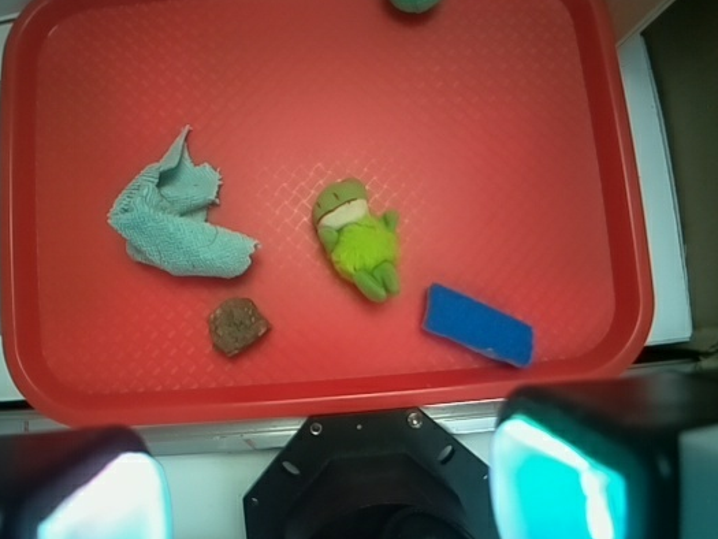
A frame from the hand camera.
Range to pixel (x=419, y=203)? Reply in plain English.
=> I'd say 29.1 cm.
Next, the distance between pixel (x=419, y=203) and pixel (x=44, y=86). Reply in plain English.
=> My estimate is 26.1 cm.
What's the camera depth reading for pixel (x=707, y=28)? Reply in plain English.
=> Somewhere near 25.8 cm.
What's the z-distance of pixel (x=231, y=209) from the camera? Reply in plain English.
=> It's about 28.3 cm away.
